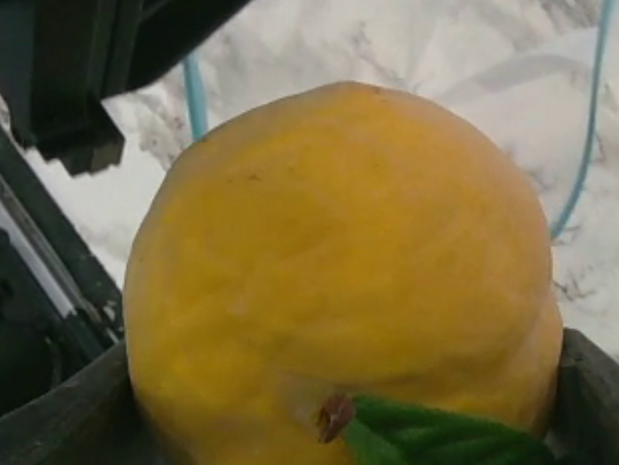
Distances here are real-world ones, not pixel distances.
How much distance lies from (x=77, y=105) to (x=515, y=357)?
0.291 feet

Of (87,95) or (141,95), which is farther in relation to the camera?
(141,95)

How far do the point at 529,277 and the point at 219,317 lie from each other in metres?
0.04

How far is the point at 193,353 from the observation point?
0.352ft

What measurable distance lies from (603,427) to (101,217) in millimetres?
462

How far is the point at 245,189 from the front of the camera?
110 millimetres

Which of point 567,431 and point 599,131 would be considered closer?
point 567,431

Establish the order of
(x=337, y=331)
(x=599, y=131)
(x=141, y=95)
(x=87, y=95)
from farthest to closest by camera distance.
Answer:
1. (x=141, y=95)
2. (x=599, y=131)
3. (x=87, y=95)
4. (x=337, y=331)

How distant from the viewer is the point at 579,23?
0.39 m

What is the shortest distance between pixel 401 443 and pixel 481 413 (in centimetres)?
1.5

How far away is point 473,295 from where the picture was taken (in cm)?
10.4

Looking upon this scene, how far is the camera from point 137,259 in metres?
0.12

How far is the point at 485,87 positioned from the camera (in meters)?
0.41

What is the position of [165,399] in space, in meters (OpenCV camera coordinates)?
(-0.020, 0.023, 0.111)

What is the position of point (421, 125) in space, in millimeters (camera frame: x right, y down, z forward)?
(17, -16, 115)

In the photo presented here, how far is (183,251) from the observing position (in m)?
0.11

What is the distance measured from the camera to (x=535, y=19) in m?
0.40

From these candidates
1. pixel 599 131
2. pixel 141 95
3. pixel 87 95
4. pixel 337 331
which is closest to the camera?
pixel 337 331

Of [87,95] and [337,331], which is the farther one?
[87,95]

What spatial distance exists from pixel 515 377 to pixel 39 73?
89mm

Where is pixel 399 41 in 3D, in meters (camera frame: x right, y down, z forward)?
(0.051, -0.106, 0.434)

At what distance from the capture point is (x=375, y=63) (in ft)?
1.44

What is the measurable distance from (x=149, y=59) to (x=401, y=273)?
0.10 m
